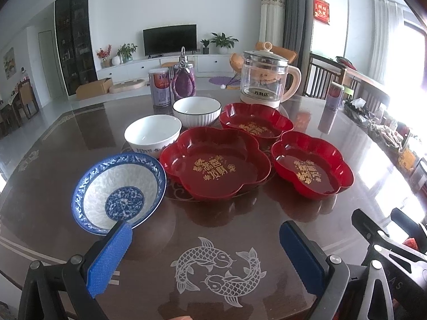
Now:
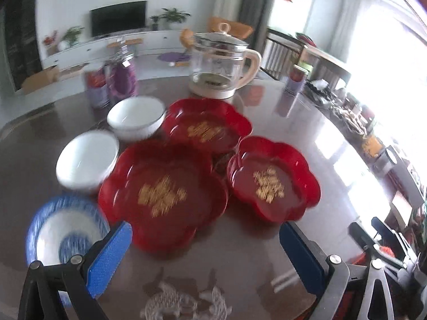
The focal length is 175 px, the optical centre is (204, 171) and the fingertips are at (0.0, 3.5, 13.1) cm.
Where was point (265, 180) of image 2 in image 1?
[305, 167]
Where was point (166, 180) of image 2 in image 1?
[218, 157]
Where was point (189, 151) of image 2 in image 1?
[240, 135]
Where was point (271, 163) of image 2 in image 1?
[309, 156]
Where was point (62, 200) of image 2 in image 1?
[124, 157]
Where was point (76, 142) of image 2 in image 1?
[143, 119]
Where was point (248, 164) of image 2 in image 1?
[289, 154]
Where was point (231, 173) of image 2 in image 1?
[275, 157]
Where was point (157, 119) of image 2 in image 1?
[216, 110]
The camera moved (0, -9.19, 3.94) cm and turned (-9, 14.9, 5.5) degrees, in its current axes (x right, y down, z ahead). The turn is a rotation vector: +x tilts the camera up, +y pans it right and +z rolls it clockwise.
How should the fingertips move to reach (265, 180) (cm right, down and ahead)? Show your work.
Match in image 1: (305, 167)
Lens distortion: large, but it has little effect on this depth
Corrected for the turn = (305, 167) rotated by (9, -14.9, -5.5) degrees = (250, 134)
Disparity in y = 134 - 180 = -46 px
Pixels from centre = 134 - 171 = -37 px
Depth = (focal length * move down - pixels from centre * move ahead) / disparity = (175 * (-9.19) - (-37) * 3.94) / (-46) = (-1608.25 - (-145.78)) / (-46) = -1462.47 / (-46) = 31.8 cm
Right of the camera: about 11.6 cm
Down from the camera: about 1.7 cm
From the fingertips = (right, down, depth) - fingertips = (11.6, 1.7, 31.8) - (0.0, 3.5, 13.1) = (11.6, -1.8, 18.7) cm
Between the fingers? no
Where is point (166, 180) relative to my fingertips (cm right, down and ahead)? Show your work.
Match in image 1: (218, 157)
Lens distortion: small
Corrected for the turn = (218, 157) rotated by (9, -14.9, -5.5) degrees = (169, 129)
Disparity in y = 129 - 180 = -51 px
Pixels from centre = 129 - 171 = -42 px
Depth = (focal length * move down - pixels from centre * move ahead) / disparity = (175 * (-9.19) - (-42) * 3.94) / (-51) = (-1608.25 - (-165.48)) / (-51) = -1442.77 / (-51) = 28.3 cm
Right of the camera: about -6.4 cm
Down from the camera: about 1.5 cm
From the fingertips = (right, down, depth) - fingertips = (-6.4, 1.5, 28.3) - (0.0, 3.5, 13.1) = (-6.4, -2.0, 15.2) cm
Between the fingers? no
